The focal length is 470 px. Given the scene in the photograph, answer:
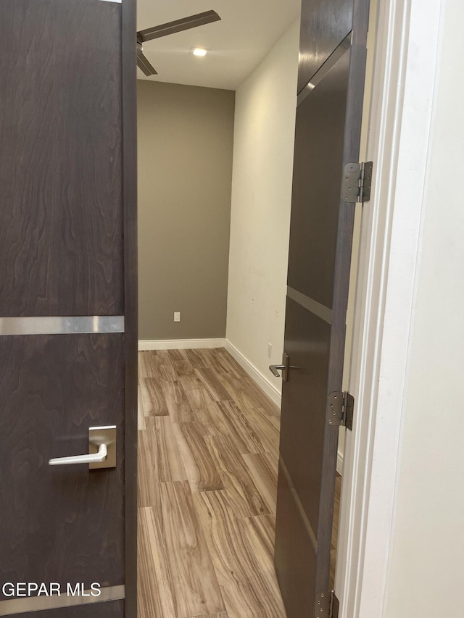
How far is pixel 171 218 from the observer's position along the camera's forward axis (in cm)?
504

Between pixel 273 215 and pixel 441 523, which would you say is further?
pixel 273 215

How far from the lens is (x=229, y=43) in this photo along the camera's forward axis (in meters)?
3.69

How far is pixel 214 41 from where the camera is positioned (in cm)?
367

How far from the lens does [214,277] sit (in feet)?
17.3

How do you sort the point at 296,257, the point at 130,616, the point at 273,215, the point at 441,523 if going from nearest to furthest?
the point at 130,616, the point at 441,523, the point at 296,257, the point at 273,215

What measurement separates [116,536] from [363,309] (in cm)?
81

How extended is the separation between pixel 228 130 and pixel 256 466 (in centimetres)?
366

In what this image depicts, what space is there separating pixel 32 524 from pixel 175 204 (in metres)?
4.33

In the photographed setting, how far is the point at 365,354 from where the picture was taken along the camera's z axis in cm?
123

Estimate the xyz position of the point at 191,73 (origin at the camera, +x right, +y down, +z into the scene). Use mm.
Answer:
(-385, -2253, 4492)

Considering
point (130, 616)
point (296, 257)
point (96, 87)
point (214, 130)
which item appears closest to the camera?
point (96, 87)

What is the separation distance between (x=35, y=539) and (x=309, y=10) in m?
1.80

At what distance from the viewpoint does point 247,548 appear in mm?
2096

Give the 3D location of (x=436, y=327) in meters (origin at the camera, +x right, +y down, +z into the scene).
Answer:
(0.53, 0.05, 1.22)

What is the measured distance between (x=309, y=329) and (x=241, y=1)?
245 centimetres

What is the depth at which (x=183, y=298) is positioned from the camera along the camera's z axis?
521 centimetres

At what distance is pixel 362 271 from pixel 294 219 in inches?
23.0

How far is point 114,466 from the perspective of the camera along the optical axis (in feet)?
3.35

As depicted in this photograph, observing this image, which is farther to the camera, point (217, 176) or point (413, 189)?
point (217, 176)

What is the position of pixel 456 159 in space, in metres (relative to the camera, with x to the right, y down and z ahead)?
(0.55, -0.37, 1.15)

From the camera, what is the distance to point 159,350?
17.1 ft
